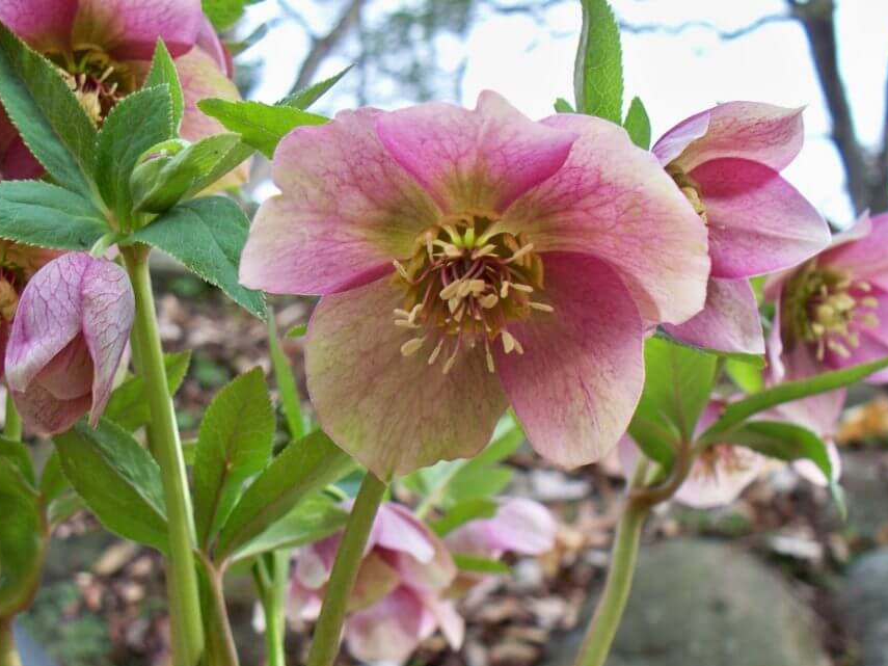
Input: Determine the physical width of the pink flower with dark veins @ (476, 277).
(A) 2.2 centimetres (B) 4.0 centimetres (C) 7.2 centimetres
Output: (C) 7.2 centimetres
Input: Straight-line distance, the flower petal @ (577, 362) to the pink flower with dark veins @ (476, 277)?
(A) 1.1 centimetres (B) 0.6 centimetres (C) 2.1 centimetres
Output: (C) 2.1 centimetres
Input: Looking at the picture, what's the actual width of the flower petal @ (577, 362)? Give it in centimetres.
Output: 2.4 centimetres
Input: Could you estimate how far the pink flower with dark veins @ (476, 277) is from the camera?
(A) 35.8 centimetres (B) 25.0 centimetres (C) 51.3 centimetres
Output: (B) 25.0 centimetres
